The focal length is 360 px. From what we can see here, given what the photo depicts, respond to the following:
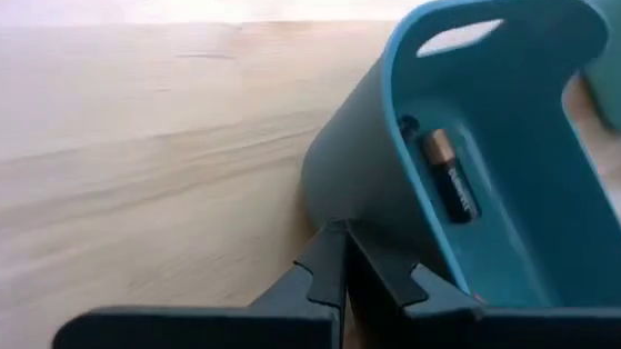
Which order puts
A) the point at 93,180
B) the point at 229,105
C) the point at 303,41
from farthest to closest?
the point at 303,41, the point at 229,105, the point at 93,180

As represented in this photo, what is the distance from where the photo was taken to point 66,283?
11.8 centimetres

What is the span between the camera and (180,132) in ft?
0.480

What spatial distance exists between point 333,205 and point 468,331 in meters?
0.083

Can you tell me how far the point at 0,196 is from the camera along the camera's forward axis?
116mm

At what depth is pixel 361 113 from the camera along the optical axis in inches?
3.90

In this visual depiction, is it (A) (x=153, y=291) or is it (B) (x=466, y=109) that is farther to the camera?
(B) (x=466, y=109)

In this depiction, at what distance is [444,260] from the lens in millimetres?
81

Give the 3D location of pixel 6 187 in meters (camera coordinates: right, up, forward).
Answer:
(-0.099, -0.004, 0.117)

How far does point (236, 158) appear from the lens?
0.506 feet

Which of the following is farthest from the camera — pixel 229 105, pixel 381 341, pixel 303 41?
pixel 303 41

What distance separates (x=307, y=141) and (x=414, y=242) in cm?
9.4

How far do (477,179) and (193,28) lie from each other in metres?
0.163

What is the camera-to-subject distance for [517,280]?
0.630 feet

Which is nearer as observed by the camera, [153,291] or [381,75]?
[381,75]

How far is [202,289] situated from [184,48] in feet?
0.330

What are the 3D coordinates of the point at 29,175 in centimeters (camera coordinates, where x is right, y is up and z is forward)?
(-9.4, 0.0, 12.1)

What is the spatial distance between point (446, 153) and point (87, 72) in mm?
161

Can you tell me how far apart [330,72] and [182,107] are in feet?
0.257

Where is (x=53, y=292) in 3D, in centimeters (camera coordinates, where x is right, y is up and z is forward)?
(-8.3, -3.8, 11.6)

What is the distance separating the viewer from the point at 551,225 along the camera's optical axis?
0.188 meters

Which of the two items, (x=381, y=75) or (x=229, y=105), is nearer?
(x=381, y=75)

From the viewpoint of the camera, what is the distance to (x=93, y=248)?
12.4 cm
